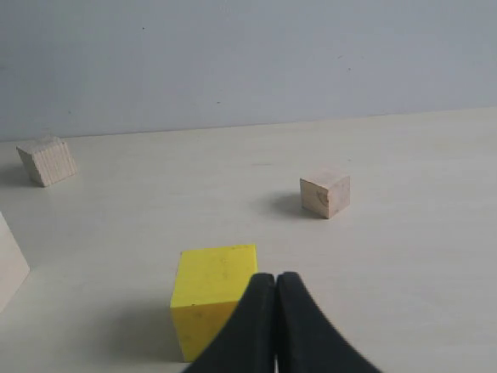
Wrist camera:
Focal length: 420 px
side-to-side offset of the largest pale wood cube at (14, 267) from fingertips
A: 24.3 centimetres left
B: 24.3 centimetres right
A
Sideways adjustment for the smaller pale wood cube at (324, 190)?
A: 5.9 centimetres right
B: 5.9 centimetres left
A
How far does the camera sit from the smaller pale wood cube at (324, 190)?
A: 10.0 centimetres
B: 21.0 centimetres
C: 4.8 centimetres
D: 43.9 centimetres
D
Determine if the yellow cube at (214, 275) is positioned left of the end effector.
A: No
B: Yes
B
How far ahead of the fingertips is the yellow cube at (214, 275), measured along the gripper's pointing direction?
A: 57.0 centimetres
B: 16.8 centimetres
C: 9.1 centimetres
D: 31.0 centimetres
B
